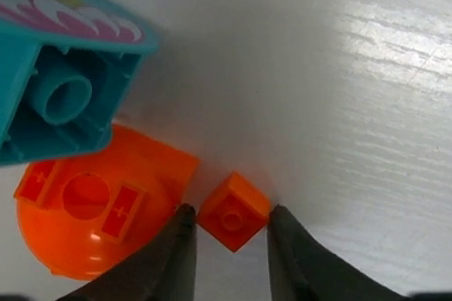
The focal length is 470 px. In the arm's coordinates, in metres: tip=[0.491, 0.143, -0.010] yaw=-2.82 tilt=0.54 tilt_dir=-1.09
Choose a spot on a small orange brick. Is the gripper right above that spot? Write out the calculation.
Small orange brick: at (234, 214)
Spot straight below the gripper: (232, 216)
Gap right in the picture ≈ 0.002 m
Gap up in the picture ≈ 0.006 m
Picture right, in the arm's axes = (cos(yaw), sin(yaw)) = (cos(-2.82), sin(-2.82)) = (-0.949, -0.316)
Picture up, in the arm's axes = (-sin(yaw), cos(yaw)) = (0.316, -0.949)
Move = gap right · picture right + gap up · picture up = 0.002 · (-0.949, -0.316) + 0.006 · (0.316, -0.949) = (0.000, -0.006) m
Goal = tip + move = (0.491, 0.143) + (0.000, -0.006) = (0.491, 0.137) m
Distance to move = √(0.000² + (-0.006)²) = 0.006 m
Lined up (within 0.02 m)? 0.006 < 0.02, so yes
